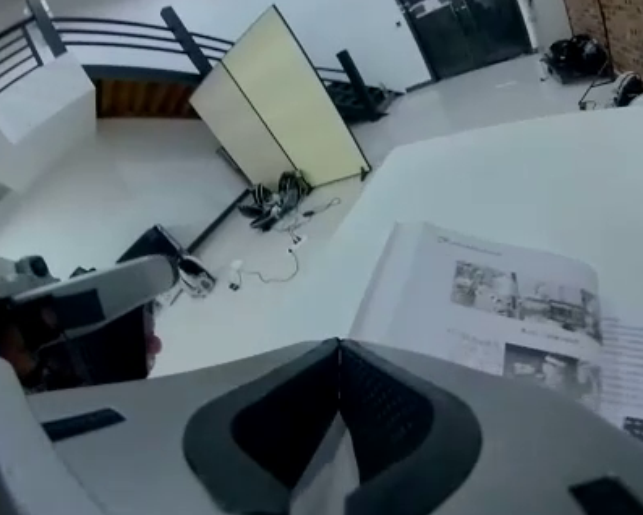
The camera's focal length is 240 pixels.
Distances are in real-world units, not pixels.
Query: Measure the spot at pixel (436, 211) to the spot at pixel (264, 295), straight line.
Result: roughly 1.73 metres
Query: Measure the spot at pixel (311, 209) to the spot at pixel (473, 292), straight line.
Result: roughly 2.36 metres
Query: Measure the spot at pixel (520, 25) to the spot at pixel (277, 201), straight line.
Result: roughly 4.83 metres
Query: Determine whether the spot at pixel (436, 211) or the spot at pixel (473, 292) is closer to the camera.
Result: The spot at pixel (473, 292) is in front.
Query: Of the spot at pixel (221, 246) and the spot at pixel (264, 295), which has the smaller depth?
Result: The spot at pixel (264, 295) is closest.
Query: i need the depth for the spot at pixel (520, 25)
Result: Around 2.09 metres.
